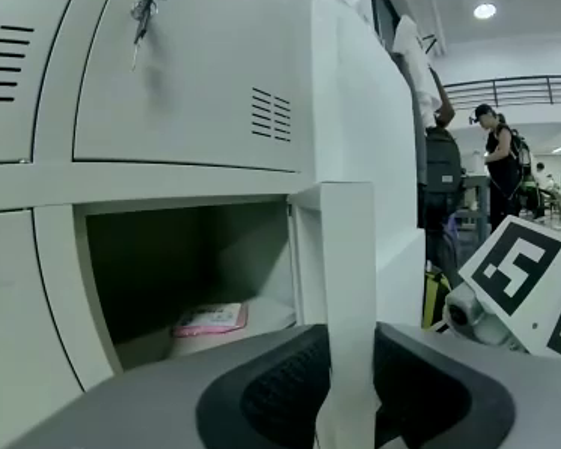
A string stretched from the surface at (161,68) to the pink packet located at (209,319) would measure 15.2 in.
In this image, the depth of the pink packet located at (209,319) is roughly 16.4 in.
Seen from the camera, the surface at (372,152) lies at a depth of 16.2 in.
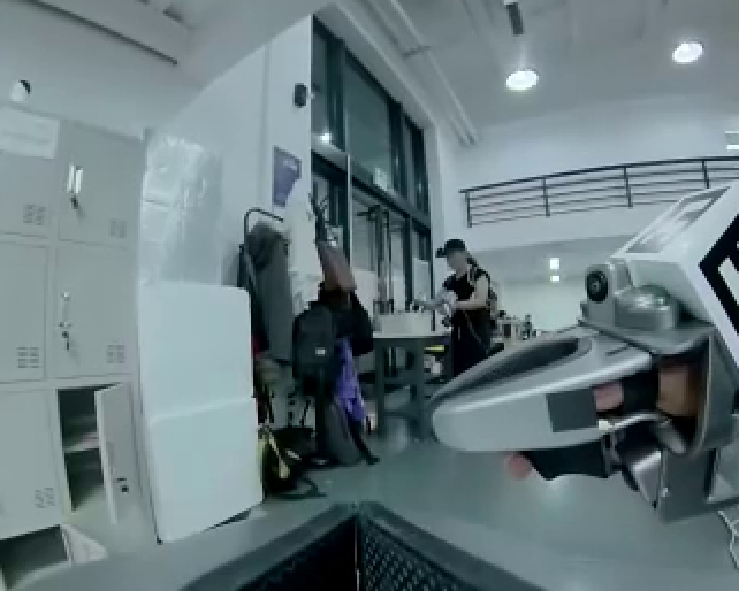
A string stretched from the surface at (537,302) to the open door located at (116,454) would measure 274.0 in.
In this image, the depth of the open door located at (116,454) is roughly 35.9 in.
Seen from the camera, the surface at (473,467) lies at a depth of 76.8 in.
